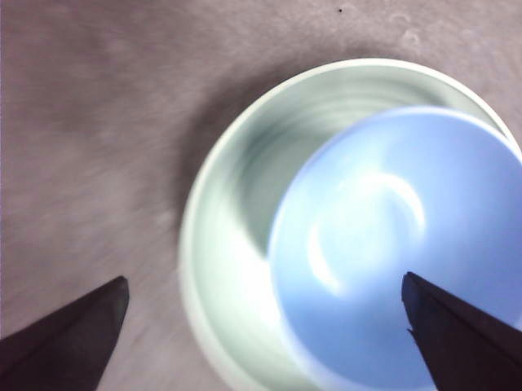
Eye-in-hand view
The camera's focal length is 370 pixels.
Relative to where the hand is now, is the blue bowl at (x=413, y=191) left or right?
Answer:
Easy: right.
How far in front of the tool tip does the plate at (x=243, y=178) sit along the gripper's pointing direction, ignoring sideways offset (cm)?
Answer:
8 cm from the fingertips.
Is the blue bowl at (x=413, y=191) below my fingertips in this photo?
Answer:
No.
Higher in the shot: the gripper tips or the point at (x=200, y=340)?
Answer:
The gripper tips are higher in the shot.
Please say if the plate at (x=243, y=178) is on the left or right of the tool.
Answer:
Left, as far as I can tell.
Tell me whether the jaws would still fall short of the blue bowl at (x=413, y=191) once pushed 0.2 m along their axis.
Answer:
no
